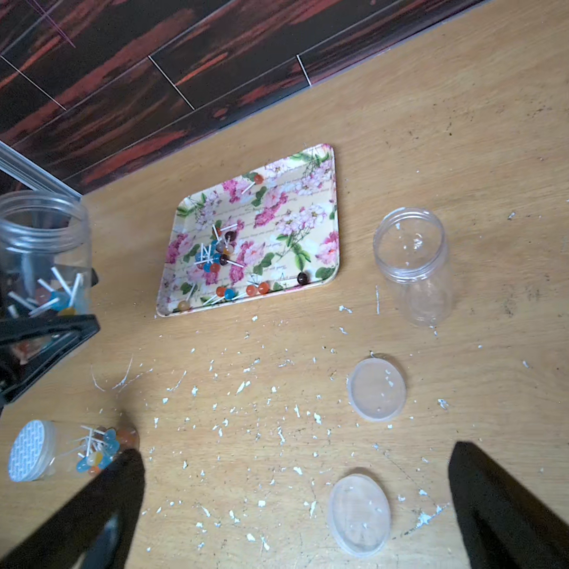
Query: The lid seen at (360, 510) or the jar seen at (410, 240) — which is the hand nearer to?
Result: jar
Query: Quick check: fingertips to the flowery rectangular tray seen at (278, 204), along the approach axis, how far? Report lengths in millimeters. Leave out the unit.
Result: 404
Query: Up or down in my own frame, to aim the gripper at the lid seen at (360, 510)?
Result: down
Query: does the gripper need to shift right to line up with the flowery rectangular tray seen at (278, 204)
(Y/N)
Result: N
